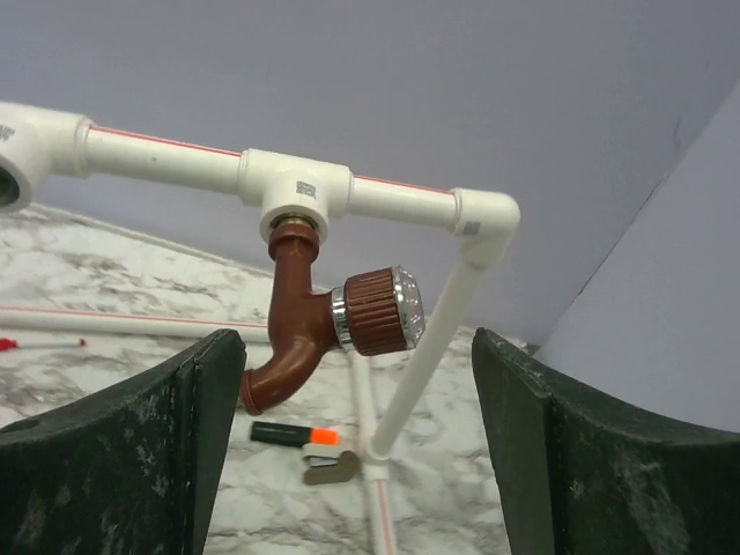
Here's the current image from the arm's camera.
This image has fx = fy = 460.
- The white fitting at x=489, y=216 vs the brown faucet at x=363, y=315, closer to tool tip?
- The brown faucet.
